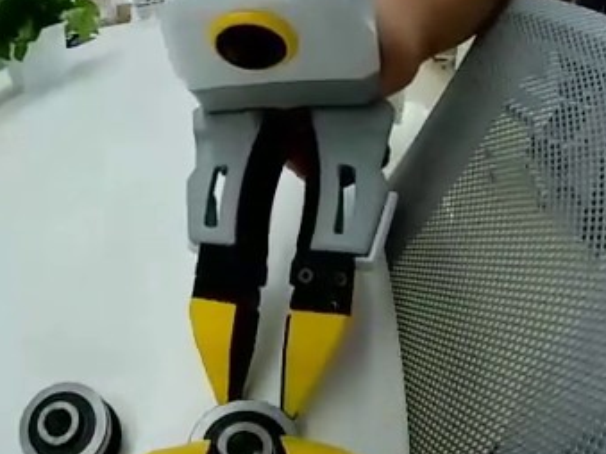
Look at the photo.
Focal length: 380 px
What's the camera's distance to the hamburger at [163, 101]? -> No hamburger in view, so I can't say.
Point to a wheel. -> [242, 444]
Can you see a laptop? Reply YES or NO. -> NO
